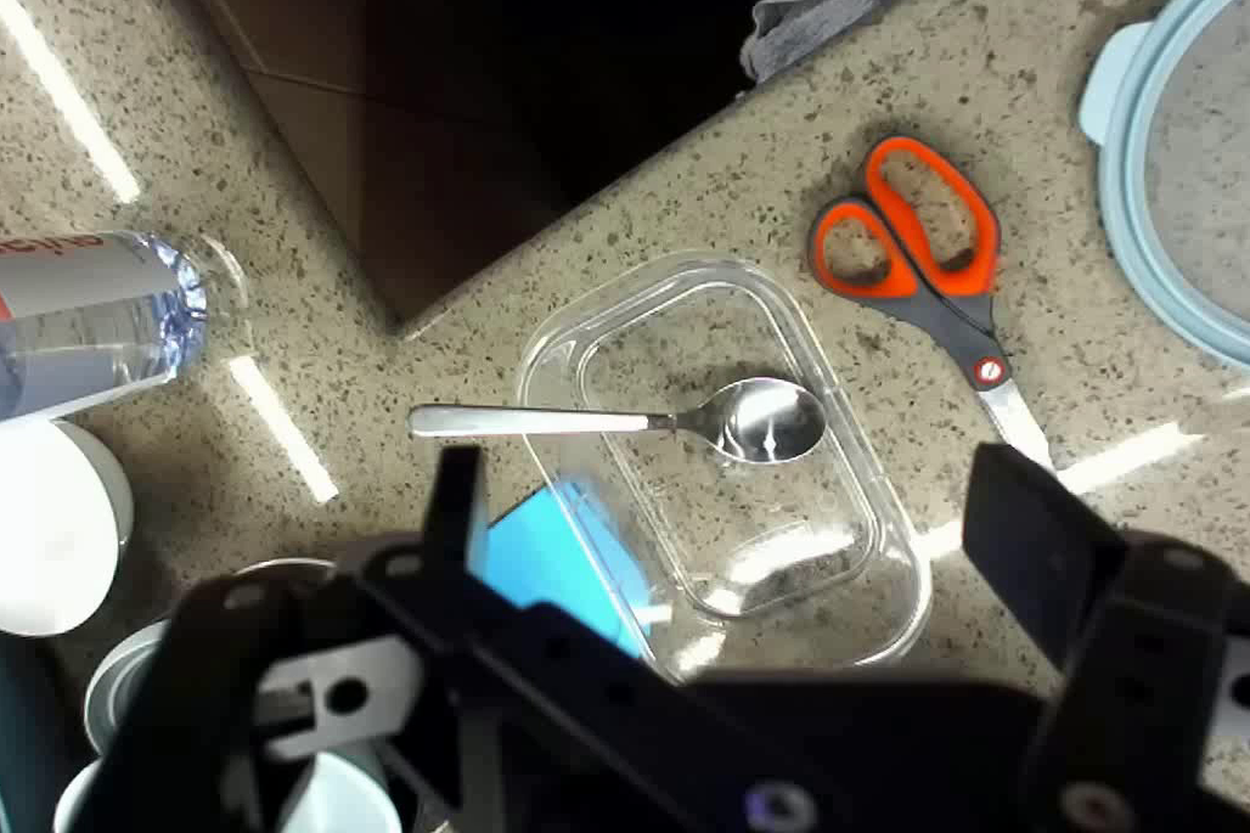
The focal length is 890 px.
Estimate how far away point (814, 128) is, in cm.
38.1
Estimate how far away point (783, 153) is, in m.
0.386
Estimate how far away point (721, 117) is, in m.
0.394
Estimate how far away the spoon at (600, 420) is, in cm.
38.7
